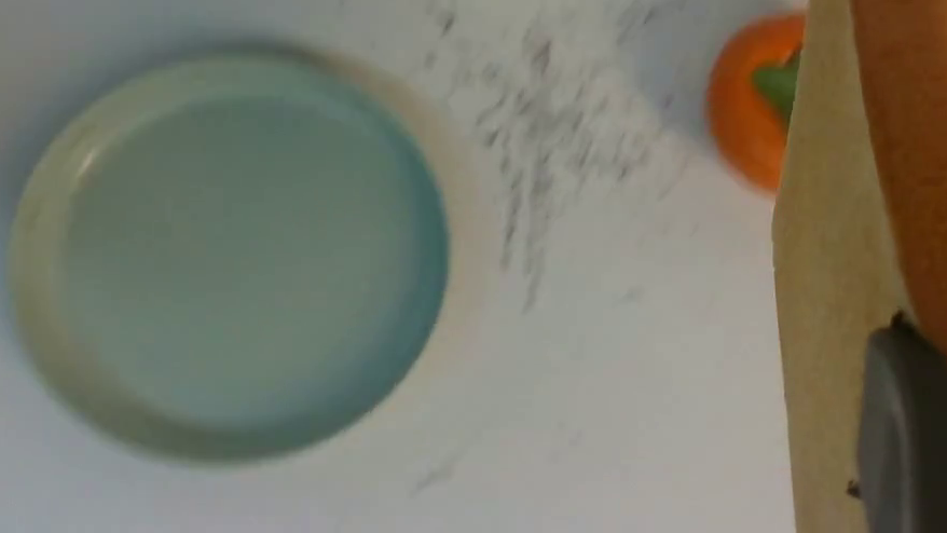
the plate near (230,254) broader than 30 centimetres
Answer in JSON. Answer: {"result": false}
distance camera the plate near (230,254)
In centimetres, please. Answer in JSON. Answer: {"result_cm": 43.4}
